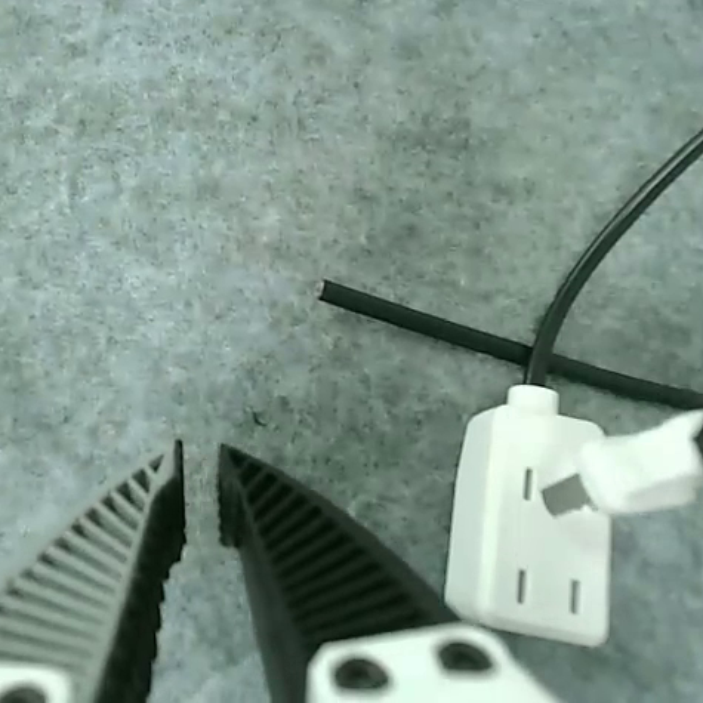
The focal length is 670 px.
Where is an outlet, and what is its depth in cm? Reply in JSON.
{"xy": [529, 570], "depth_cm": 14.2}
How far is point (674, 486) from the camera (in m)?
0.114
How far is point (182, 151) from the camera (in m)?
0.178
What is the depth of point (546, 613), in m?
0.141
